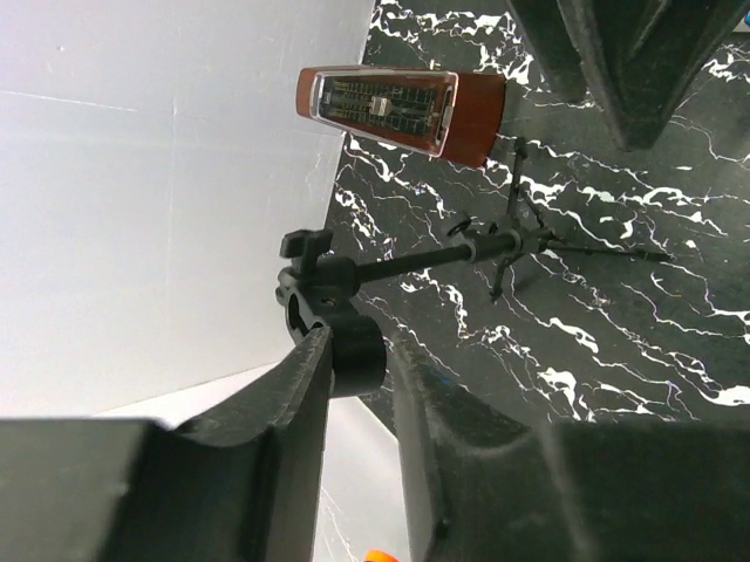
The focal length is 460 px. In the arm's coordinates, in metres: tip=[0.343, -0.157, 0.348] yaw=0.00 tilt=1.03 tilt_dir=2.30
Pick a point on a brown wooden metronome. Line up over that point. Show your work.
Brown wooden metronome: pixel (438, 114)
Going straight down, the gripper lands at: (361, 340)
Gap right in the image: about -0.188 m, after correcting for the viewing angle (in raw pixels, the point is right of the landing spot)
Gap up in the image: about 0.129 m
Image right, in the arm's axes = (cos(yaw), sin(yaw)) = (cos(0.00), sin(0.00)) = (1.000, 0.000)
Image up, in the arm's axes = (-sin(yaw), cos(yaw)) = (0.000, 1.000)
Move = gap right * image right + gap up * image up = -0.188 * (1.000, 0.000) + 0.129 * (0.000, 1.000) = (-0.188, 0.129) m
New position = tip + move = (0.343, -0.157) + (-0.188, 0.129) = (0.155, -0.028) m
Length of the move = sqrt((-0.188)^2 + 0.129^2) = 0.228 m
Lined up to begin with (within 0.02 m)? 0.228 >= 0.02, so no
